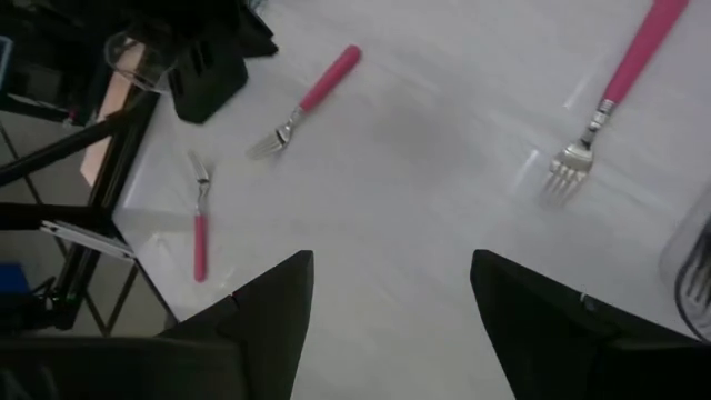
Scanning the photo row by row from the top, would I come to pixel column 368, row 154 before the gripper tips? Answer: yes
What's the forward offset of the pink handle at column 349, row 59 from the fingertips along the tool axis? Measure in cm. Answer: approx. 34.7 centimetres
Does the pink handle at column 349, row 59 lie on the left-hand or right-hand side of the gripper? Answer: left
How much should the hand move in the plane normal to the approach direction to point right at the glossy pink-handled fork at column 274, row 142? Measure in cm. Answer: 11.9 centimetres to the left / 3.7 centimetres down
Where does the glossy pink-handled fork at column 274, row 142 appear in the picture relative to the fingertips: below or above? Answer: above
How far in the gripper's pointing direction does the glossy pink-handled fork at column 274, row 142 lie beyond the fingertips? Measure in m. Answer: approx. 0.374 metres
